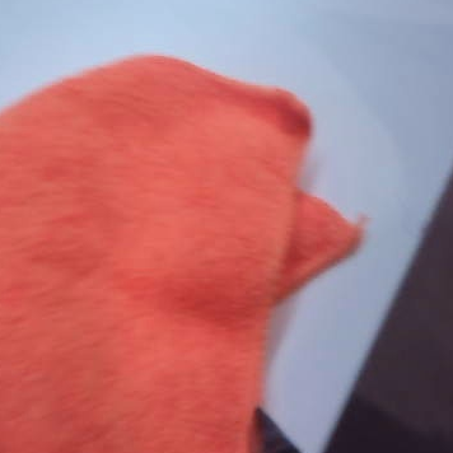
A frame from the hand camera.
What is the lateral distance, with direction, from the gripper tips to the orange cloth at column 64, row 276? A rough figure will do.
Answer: left 0.01 m
